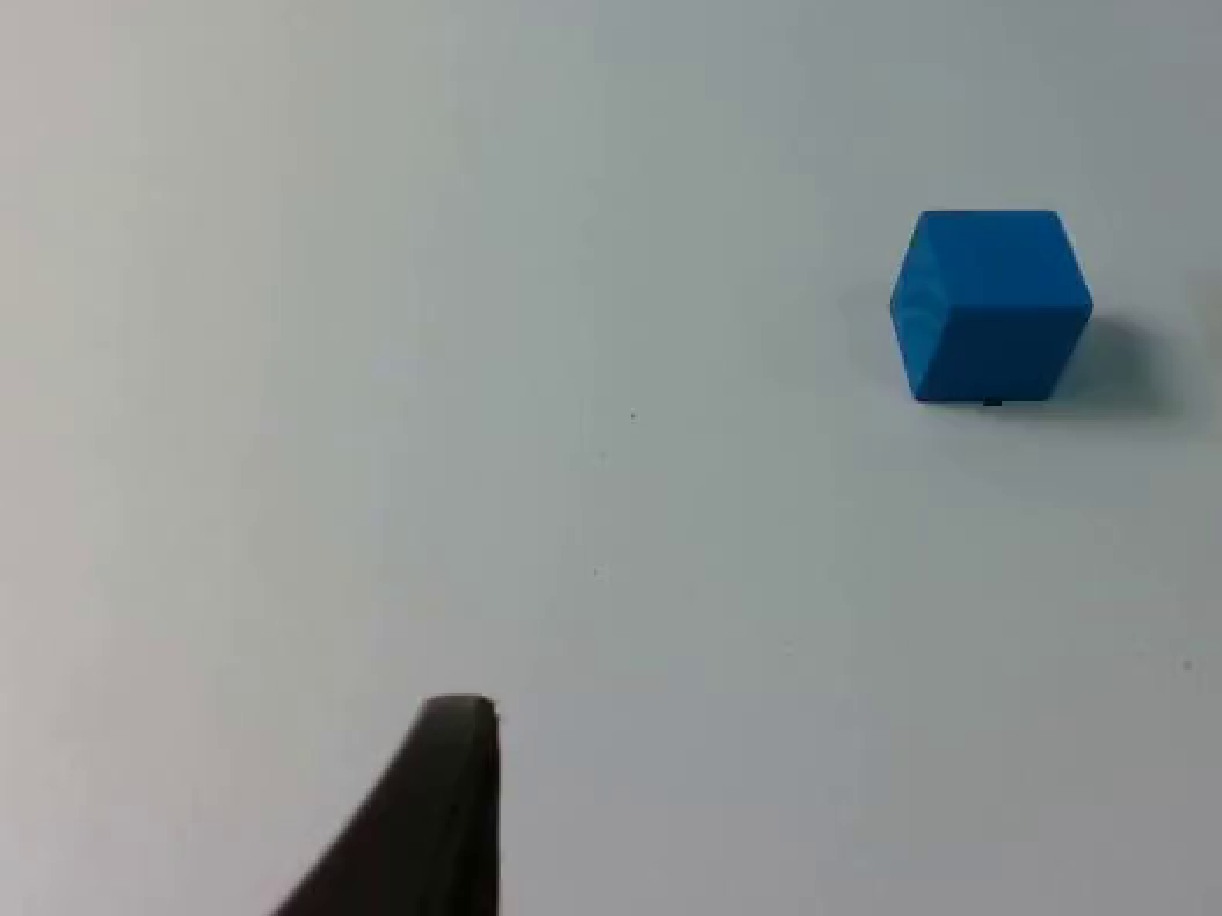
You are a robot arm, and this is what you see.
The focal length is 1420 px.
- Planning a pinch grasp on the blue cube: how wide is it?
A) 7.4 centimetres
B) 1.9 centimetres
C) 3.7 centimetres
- A
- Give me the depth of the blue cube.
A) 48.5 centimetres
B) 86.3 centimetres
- A
